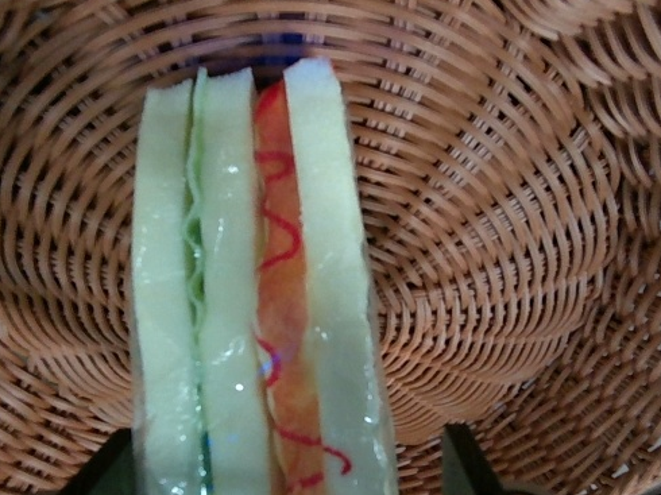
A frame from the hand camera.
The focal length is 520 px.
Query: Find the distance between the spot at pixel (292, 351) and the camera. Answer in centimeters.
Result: 10.8 centimeters
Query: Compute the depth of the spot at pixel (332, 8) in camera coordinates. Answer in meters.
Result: 0.124 meters
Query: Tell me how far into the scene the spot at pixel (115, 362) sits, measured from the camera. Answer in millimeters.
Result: 199 millimeters
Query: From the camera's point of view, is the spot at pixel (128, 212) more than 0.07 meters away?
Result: Yes
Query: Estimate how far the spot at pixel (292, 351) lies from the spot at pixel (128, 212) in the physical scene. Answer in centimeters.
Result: 7.7 centimeters
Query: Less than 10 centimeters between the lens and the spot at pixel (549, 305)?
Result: No
